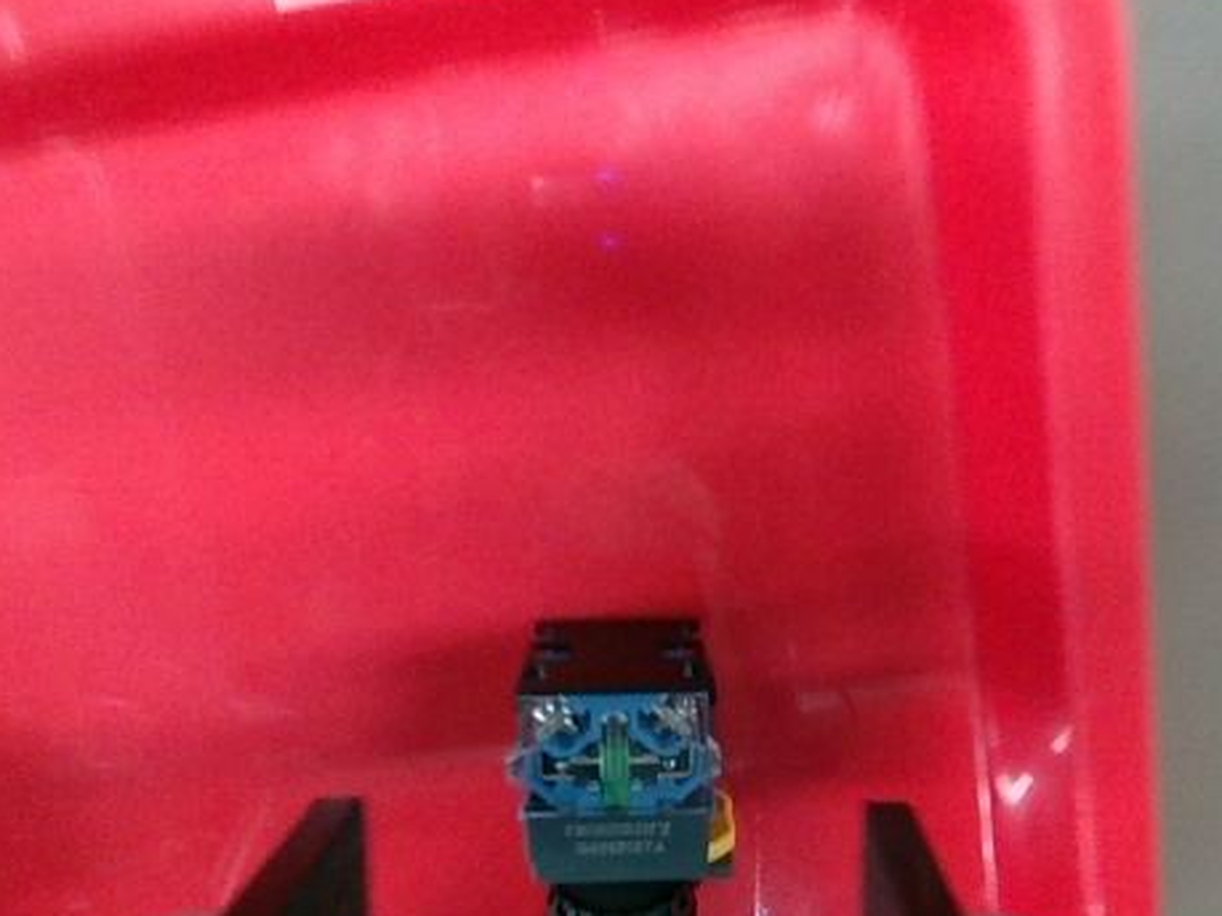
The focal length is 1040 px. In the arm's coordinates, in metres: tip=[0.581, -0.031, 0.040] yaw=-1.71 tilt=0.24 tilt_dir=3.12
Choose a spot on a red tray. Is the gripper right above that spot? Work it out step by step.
Red tray: pixel (347, 283)
Where the gripper would land: (616, 789)
Error right in the image ≈ -0.045 m
Error up in the image ≈ 0.082 m
Image right, in the arm's axes = (cos(yaw), sin(yaw)) = (cos(-1.71), sin(-1.71)) = (-0.139, -0.990)
Image up, in the arm's axes = (-sin(yaw), cos(yaw)) = (0.990, -0.139)
Move = error right * image right + error up * image up = -0.045 * (-0.139, -0.990) + 0.082 * (0.990, -0.139) = (0.087, 0.033) m
Target = tip + move = (0.581, -0.031) + (0.087, 0.033) = (0.668, 0.002) m
Distance to move = sqrt(0.087^2 + 0.033^2) = 0.093 m
Lined up (within 0.02 m)? 0.093 >= 0.02, so no
